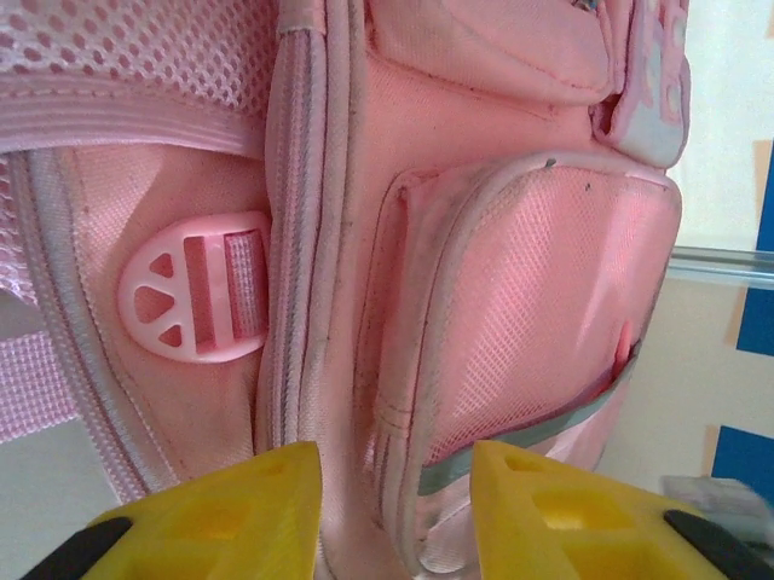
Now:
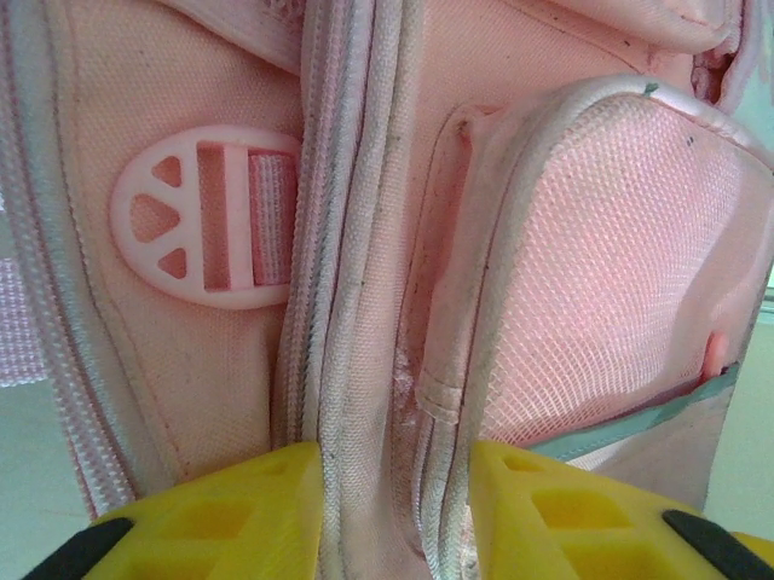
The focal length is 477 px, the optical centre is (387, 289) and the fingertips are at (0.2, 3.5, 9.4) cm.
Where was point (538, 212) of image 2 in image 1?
[465, 275]
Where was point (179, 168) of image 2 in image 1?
[171, 262]
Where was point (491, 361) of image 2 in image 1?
[433, 390]
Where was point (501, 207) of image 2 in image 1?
[435, 278]
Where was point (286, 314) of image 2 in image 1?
[262, 359]
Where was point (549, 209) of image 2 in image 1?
[473, 271]
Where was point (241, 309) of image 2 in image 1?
[226, 361]
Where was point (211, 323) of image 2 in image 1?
[203, 376]
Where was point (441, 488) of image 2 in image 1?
[398, 485]
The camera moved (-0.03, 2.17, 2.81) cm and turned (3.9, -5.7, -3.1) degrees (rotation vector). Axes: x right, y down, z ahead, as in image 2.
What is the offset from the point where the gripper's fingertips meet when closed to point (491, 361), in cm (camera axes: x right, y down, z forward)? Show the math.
In image 1: (433, 390)
Lens distortion: small
Without the rotation = (433, 390) rotated by (-3.9, 5.7, 3.1) degrees = (476, 430)
Disparity in y = 430 - 361 = 69 px
Pixels from centre = 430 - 289 = 141 px
Depth = (focal length · move down - pixels from centre · move ahead) / disparity = (477 · 2.17 - 141 · 2.81) / 69 = (1035.09 - 396.21) / 69 = 638.88 / 69 = 9.3 cm
Right of the camera = (x - centre x) · depth / focal length = (491 - 387) · 9.3 / 477 = 2.0 cm
Down from the camera = (y - centre y) · depth / focal length = (361 - 289) · 9.3 / 477 = 1.4 cm
Offset = (right, down, depth) - fingertips = (2.0, 1.4, 9.3) - (0.2, 3.5, 9.4) = (1.8, -2.1, -0.1) cm
Is that point where the fingertips would close? no
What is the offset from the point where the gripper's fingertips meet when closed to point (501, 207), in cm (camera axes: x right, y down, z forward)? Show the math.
In image 1: (435, 278)
Lens distortion: small
Without the rotation = (435, 278) rotated by (-3.9, 5.7, 3.1) degrees = (483, 315)
Disparity in y = 315 - 207 = 108 px
Pixels from centre = 315 - 289 = 26 px
Depth = (focal length · move down - pixels from centre · move ahead) / disparity = (477 · 2.17 - 26 · 2.81) / 108 = (1035.09 - 73.06) / 108 = 962.03 / 108 = 8.9 cm
Right of the camera = (x - centre x) · depth / focal length = (501 - 387) · 8.9 / 477 = 2.1 cm
Down from the camera = (y - centre y) · depth / focal length = (207 - 289) · 8.9 / 477 = -1.5 cm
Offset = (right, down, depth) - fingertips = (2.1, -1.5, 8.9) - (0.2, 3.5, 9.4) = (1.9, -5.0, -0.5) cm
Is that point where the fingertips would close? no
